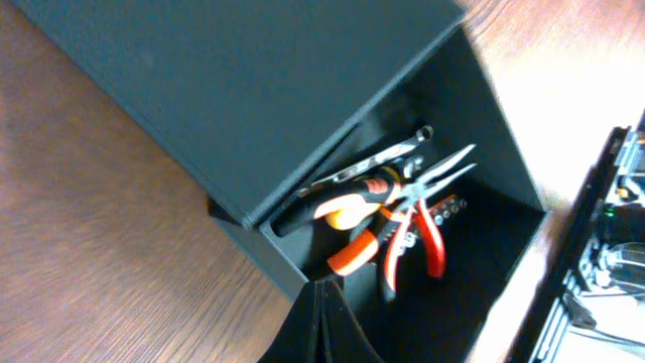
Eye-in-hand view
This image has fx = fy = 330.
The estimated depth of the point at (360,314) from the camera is 27.3 centimeters.
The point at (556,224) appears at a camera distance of 45.5 centimeters.
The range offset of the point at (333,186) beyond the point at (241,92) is 5.6 centimeters.
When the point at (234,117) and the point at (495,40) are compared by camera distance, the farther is the point at (495,40).
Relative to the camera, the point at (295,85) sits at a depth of 16.5 centimeters.
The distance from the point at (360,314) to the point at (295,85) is 19.8 centimeters.
